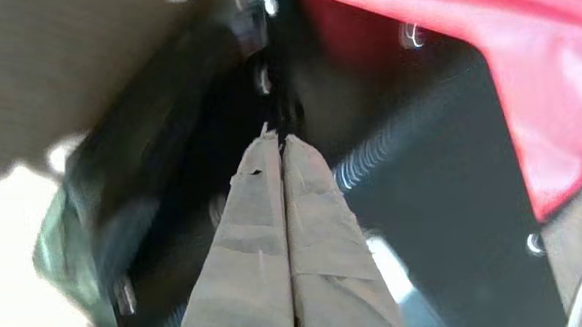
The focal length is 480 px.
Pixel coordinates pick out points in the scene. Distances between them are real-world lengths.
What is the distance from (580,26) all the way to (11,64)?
320 millimetres

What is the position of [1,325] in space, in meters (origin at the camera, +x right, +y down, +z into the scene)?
(-0.197, 0.110, 0.300)

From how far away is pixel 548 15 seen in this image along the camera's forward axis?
290 millimetres

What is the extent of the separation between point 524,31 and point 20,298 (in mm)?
354

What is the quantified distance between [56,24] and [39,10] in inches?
0.41

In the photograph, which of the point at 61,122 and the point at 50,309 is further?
the point at 50,309

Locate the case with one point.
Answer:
(448, 199)

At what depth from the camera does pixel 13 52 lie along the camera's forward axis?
0.781 feet

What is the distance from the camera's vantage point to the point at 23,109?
0.252 metres

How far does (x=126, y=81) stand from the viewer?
0.275 meters

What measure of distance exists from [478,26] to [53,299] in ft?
1.044

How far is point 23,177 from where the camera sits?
0.875ft

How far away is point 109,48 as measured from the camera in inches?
10.32

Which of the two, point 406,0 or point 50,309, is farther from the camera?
point 50,309

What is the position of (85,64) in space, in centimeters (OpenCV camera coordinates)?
(-11.7, -5.6, 25.9)

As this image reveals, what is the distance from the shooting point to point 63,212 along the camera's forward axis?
279mm

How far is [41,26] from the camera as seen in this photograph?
0.239 meters
